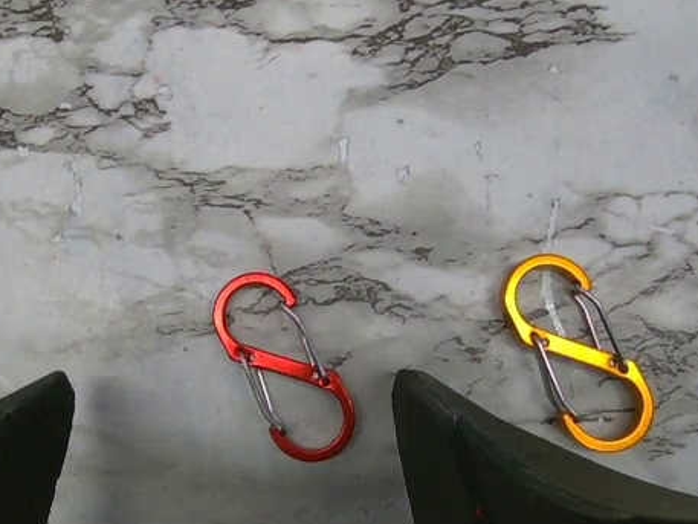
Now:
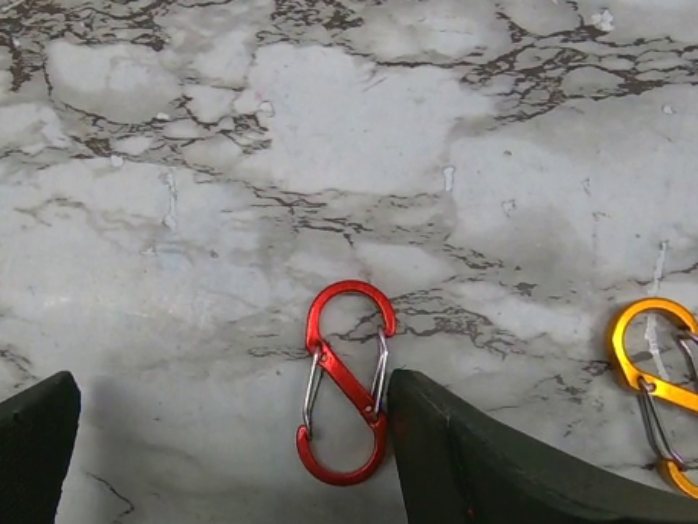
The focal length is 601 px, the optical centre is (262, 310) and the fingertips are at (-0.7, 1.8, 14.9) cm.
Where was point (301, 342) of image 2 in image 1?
[207, 319]
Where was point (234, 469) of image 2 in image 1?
[149, 445]
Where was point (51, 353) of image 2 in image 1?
out of view
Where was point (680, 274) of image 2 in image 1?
[572, 230]
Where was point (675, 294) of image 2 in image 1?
[568, 250]
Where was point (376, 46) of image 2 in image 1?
[268, 24]
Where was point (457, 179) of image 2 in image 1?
[351, 150]
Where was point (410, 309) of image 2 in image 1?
[310, 279]
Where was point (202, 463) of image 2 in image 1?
[118, 441]
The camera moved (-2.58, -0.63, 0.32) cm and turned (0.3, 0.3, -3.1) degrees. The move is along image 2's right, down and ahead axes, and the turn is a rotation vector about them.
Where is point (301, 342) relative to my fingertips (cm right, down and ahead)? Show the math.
Same point in image 1: (207, 319)
Lens distortion: small
With the camera's turn undone = (207, 319) rotated by (-0.3, -0.3, 3.1) degrees = (203, 319)
Shift in x = 203 - 301 = -98 px
Pixels from centre = 203 - 262 = -59 px
Depth = (focal length × move right - pixels from centre × move ahead) / shift = (601 × (-2.58) - (-59) × 0.32) / (-98) = (-1550.58 - (-18.88)) / (-98) = -1531.7 / (-98) = 15.6 cm
Right of the camera = (x - centre x) × depth / focal length = (301 - 262) × 15.6 / 601 = 1.0 cm
Down from the camera = (y - centre y) × depth / focal length = (342 - 310) × 15.6 / 601 = 0.8 cm
Offset = (right, down, depth) - fingertips = (1.0, 0.8, 15.6) - (-0.7, 1.8, 14.9) = (1.7, -1.0, 0.7) cm
Between the fingers? maybe
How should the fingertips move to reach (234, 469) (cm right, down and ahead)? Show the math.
Same point in image 1: (149, 445)
Lens distortion: small
With the camera's turn undone = (149, 445) rotated by (-0.3, -0.3, 3.1) degrees = (138, 442)
Shift in x = 138 - 234 = -96 px
Pixels from centre = 138 - 262 = -124 px
Depth = (focal length × move right - pixels from centre × move ahead) / shift = (601 × (-2.58) - (-124) × 0.32) / (-96) = (-1550.58 - (-39.68)) / (-96) = -1510.9 / (-96) = 15.7 cm
Right of the camera = (x - centre x) × depth / focal length = (234 - 262) × 15.7 / 601 = -0.7 cm
Down from the camera = (y - centre y) × depth / focal length = (469 - 310) × 15.7 / 601 = 4.2 cm
Offset = (right, down, depth) - fingertips = (-0.7, 4.2, 15.7) - (-0.7, 1.8, 14.9) = (0.0, 2.4, 0.8) cm
Between the fingers? no
